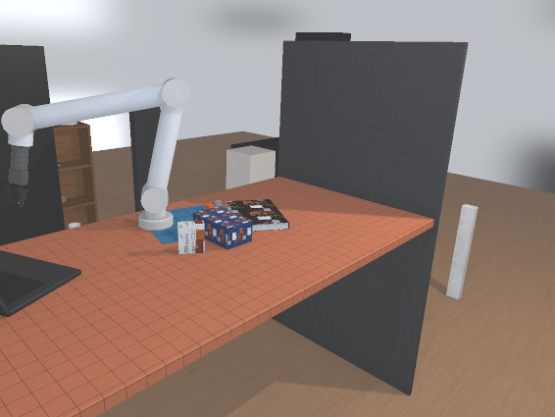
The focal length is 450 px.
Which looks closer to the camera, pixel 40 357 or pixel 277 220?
pixel 40 357

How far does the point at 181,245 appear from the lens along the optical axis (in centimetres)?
123.4

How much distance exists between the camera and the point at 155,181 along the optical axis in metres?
1.361

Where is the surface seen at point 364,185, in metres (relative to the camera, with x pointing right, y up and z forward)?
(0.340, 0.089, 1.769)

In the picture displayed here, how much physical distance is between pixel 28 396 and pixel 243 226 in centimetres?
70.6

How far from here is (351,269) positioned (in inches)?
48.83

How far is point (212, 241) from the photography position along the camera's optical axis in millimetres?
1326

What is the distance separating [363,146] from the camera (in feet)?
5.684

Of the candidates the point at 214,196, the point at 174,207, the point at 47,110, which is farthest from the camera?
the point at 214,196

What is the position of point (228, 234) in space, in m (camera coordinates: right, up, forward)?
(-0.138, -0.072, 1.270)

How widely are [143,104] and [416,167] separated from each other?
3.117ft

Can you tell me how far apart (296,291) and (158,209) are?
549 mm

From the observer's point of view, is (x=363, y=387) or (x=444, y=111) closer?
(x=444, y=111)

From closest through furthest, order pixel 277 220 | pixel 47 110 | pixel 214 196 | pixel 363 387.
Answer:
pixel 47 110, pixel 277 220, pixel 214 196, pixel 363 387

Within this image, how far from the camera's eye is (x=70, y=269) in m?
1.108

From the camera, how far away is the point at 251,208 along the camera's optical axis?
1561 millimetres

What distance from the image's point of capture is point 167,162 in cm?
135.4

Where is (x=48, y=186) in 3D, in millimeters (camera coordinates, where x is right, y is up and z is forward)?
(-1325, 125, 2558)

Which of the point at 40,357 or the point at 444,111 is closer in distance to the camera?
the point at 40,357

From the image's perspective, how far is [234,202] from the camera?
161.4 centimetres

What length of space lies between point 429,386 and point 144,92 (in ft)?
5.285

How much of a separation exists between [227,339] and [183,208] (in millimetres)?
765

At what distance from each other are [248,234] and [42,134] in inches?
68.39
